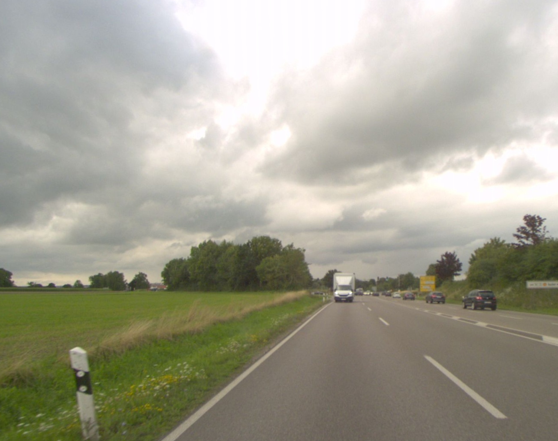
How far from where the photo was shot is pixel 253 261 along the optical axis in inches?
2913

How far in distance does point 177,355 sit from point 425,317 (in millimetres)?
14730

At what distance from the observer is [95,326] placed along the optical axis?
59.6 feet

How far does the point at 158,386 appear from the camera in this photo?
7000 millimetres

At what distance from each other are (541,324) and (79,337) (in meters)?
19.3

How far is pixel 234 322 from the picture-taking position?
60.6 ft

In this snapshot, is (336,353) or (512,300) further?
(512,300)

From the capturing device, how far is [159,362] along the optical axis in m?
9.68

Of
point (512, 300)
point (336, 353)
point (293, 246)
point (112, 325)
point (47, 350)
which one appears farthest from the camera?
point (293, 246)

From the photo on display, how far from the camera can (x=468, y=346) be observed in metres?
9.64

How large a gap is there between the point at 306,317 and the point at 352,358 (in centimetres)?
1333

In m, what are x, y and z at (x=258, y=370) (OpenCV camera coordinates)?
(-0.41, 3.11, 7.86)

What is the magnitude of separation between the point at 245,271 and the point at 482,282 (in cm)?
4119

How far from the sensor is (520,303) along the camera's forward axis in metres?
32.5

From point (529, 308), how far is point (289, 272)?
3978cm

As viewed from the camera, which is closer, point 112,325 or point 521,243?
point 112,325

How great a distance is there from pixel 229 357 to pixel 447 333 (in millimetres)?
7928

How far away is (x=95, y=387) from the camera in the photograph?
7289mm

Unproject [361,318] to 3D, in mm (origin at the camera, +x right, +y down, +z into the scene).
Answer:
(4385, 5136, 19613)

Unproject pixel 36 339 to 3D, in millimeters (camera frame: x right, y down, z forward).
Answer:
(-8116, 4152, 14312)

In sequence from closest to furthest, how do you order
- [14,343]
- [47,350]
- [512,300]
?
[47,350] < [14,343] < [512,300]

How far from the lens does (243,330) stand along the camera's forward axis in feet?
55.6

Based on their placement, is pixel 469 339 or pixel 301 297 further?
pixel 301 297
